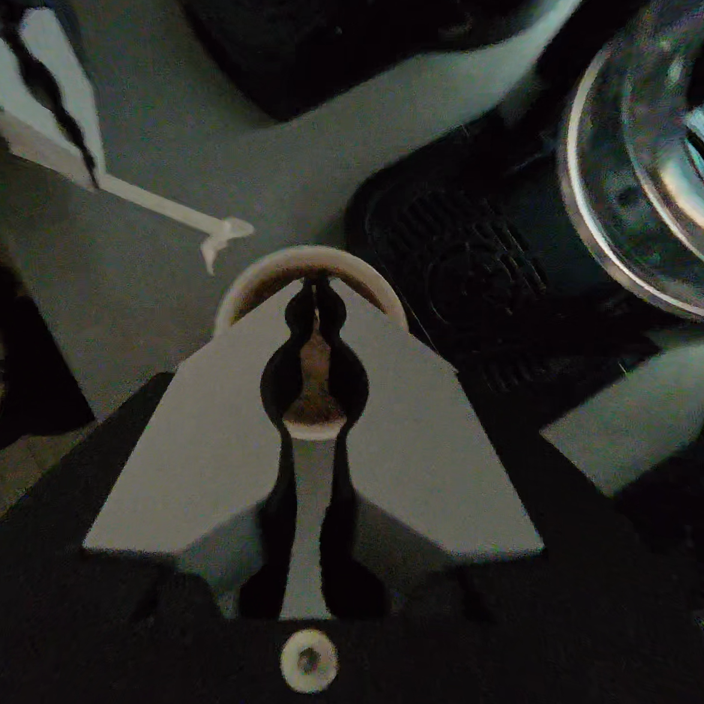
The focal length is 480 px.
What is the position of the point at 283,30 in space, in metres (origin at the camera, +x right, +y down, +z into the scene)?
(-0.049, -0.229, 0.327)

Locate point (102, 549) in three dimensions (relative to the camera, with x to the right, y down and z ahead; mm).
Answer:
(-33, 26, 63)

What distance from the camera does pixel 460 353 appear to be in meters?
0.325

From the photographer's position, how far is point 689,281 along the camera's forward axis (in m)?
0.094

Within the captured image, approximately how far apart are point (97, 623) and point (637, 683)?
60 millimetres

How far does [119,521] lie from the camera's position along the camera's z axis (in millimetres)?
66

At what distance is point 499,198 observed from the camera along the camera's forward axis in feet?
1.098

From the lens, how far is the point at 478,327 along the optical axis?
1.074 ft

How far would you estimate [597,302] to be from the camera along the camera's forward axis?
0.337m

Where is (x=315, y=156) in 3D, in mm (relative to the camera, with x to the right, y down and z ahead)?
(-27, -144, 342)

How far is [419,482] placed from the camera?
0.247 ft

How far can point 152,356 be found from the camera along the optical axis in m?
0.320

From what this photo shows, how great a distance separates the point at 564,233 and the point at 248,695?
0.348 meters

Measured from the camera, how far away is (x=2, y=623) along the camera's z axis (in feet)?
0.179
